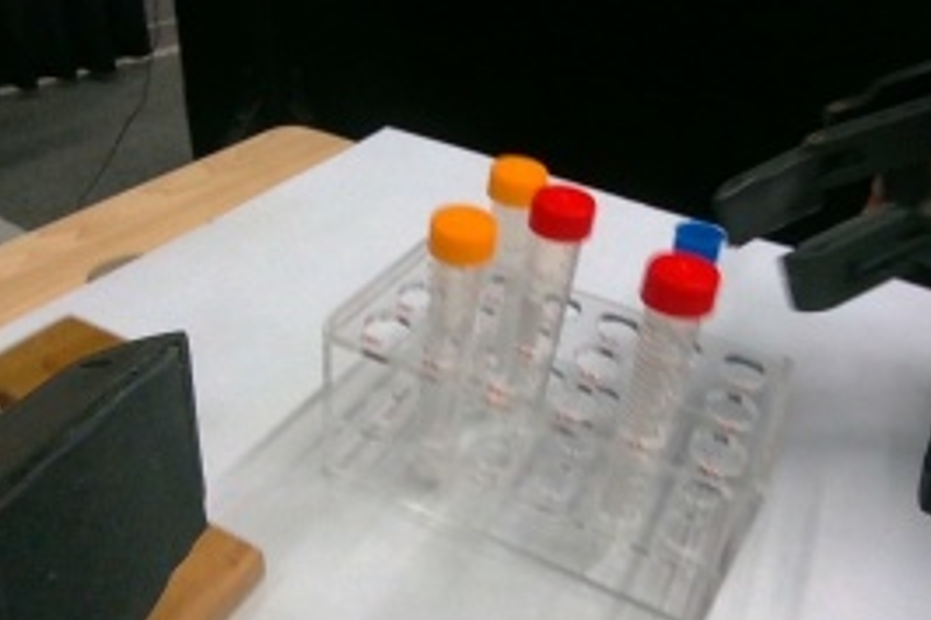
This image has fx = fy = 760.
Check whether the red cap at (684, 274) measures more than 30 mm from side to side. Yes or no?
No
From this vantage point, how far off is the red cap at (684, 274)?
Approximately 20.9 cm
